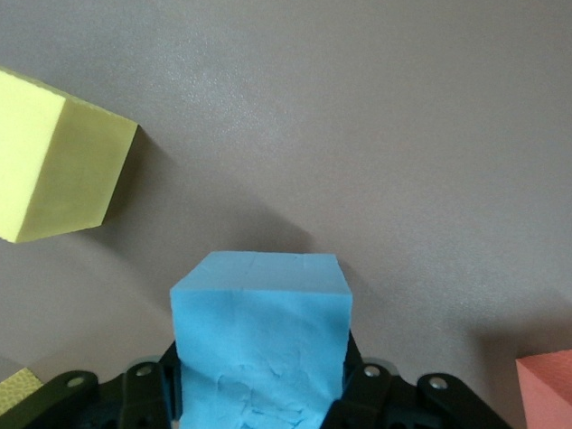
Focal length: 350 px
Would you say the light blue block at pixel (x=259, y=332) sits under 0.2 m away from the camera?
Yes.

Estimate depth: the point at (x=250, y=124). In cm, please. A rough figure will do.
It's about 19 cm away.

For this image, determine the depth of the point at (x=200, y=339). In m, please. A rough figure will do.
Depth: 0.12 m.

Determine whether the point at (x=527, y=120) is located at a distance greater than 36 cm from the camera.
No.

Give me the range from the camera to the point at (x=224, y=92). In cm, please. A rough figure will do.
Its depth is about 19 cm.

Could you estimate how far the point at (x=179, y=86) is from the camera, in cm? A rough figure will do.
About 19 cm from the camera.

